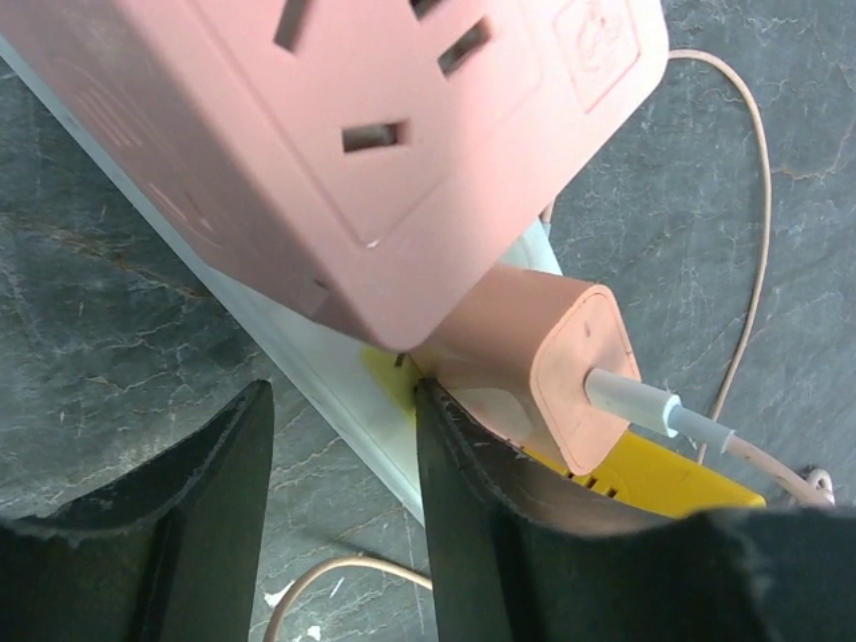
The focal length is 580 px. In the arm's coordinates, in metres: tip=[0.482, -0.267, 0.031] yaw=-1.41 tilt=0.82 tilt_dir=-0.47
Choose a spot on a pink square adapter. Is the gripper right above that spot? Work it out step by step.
Pink square adapter: at (349, 137)
Where the gripper would land: (332, 389)
Error right in the picture ≈ -0.039 m, ignoring height (the point only appears right of the landing spot because of the viewpoint)
Error up in the picture ≈ 0.059 m
Picture right, in the arm's axes = (cos(yaw), sin(yaw)) = (cos(-1.41), sin(-1.41)) = (0.160, -0.987)
Picture up, in the arm's axes = (-sin(yaw), cos(yaw)) = (0.987, 0.160)
Move = error right × picture right + error up × picture up = -0.039 × (0.160, -0.987) + 0.059 × (0.987, 0.160) = (0.052, 0.048) m
Target = tip + move = (0.482, -0.267) + (0.052, 0.048) = (0.534, -0.219) m
Distance to move = √(0.052² + 0.048²) = 0.071 m
Lined up (within 0.02 m)? 0.071 ≥ 0.02, so no
